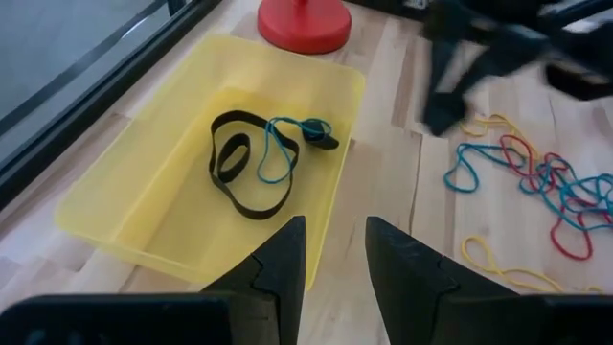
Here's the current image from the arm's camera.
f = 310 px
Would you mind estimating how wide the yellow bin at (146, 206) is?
20.2 cm

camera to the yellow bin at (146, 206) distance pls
29.0 cm

